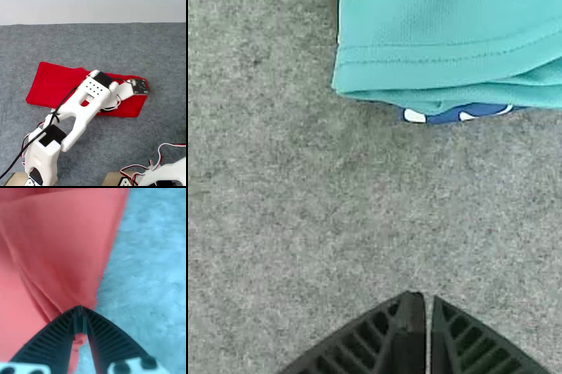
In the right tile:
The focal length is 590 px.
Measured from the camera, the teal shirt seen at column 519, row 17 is 8.5 inches away.
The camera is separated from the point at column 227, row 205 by 11.0 inches.
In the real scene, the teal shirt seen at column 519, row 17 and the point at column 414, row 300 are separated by 5.0 inches, point to point.
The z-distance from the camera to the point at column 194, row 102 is 11.1 inches.
